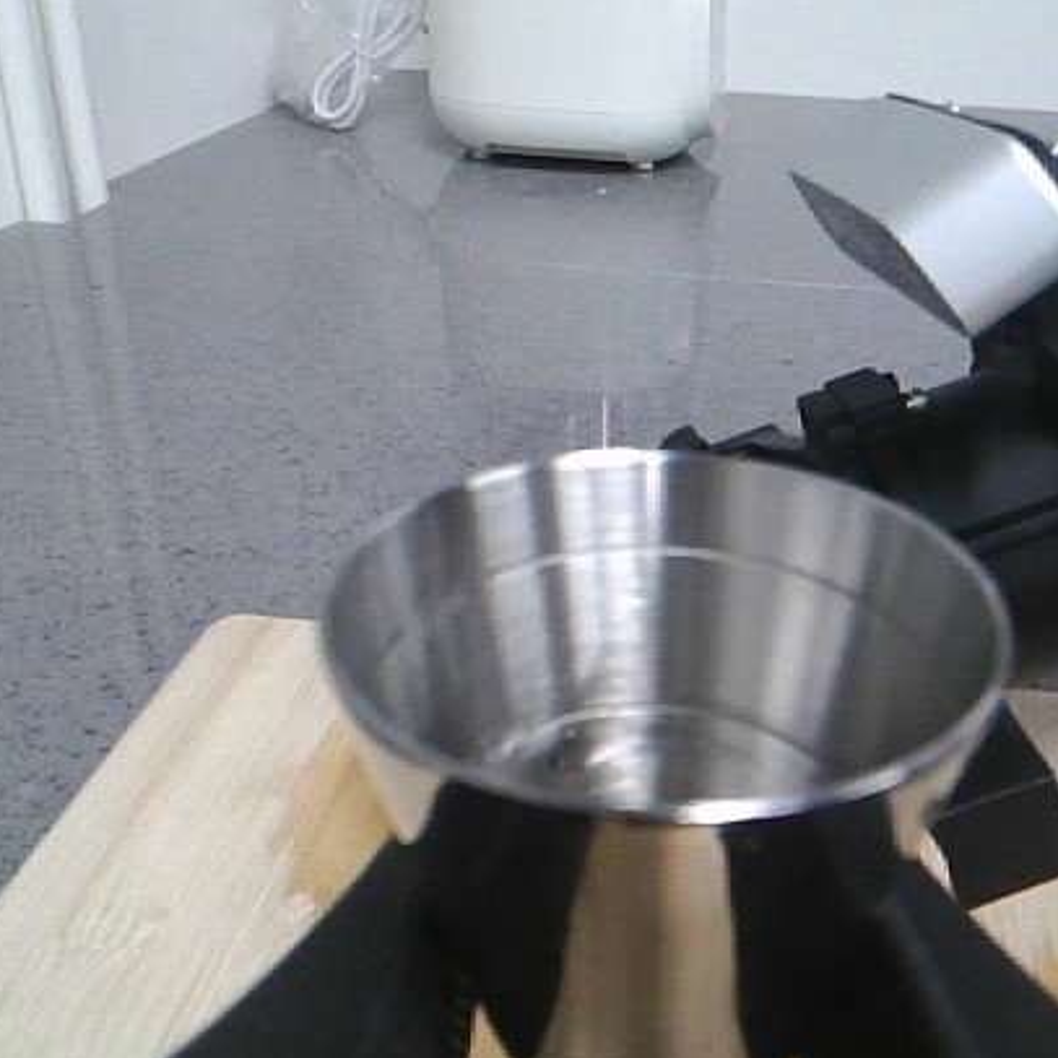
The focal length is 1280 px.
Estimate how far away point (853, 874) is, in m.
0.081
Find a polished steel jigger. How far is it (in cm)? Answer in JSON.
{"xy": [666, 697], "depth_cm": 11.5}
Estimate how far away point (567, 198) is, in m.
0.842
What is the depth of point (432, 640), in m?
0.103
